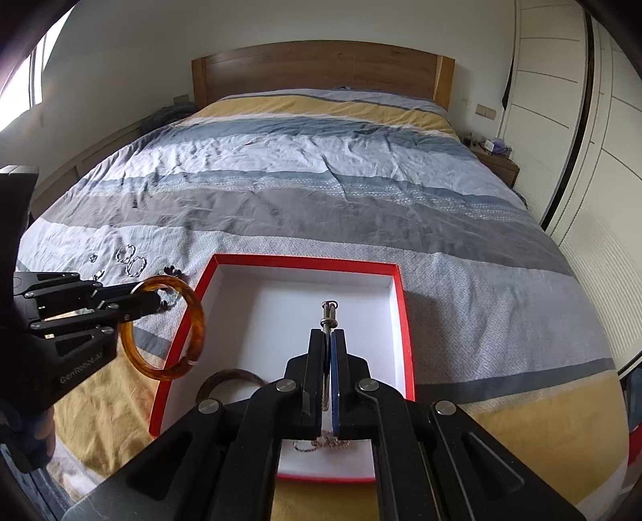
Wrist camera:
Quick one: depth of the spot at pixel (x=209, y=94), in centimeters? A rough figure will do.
around 135 cm
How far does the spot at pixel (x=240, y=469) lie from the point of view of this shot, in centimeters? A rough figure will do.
around 4 cm
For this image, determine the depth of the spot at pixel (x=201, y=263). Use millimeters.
around 301 mm
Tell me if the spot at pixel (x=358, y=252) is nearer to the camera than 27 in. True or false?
true
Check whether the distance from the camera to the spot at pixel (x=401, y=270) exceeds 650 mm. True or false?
false
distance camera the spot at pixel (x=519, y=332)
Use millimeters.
around 230 mm
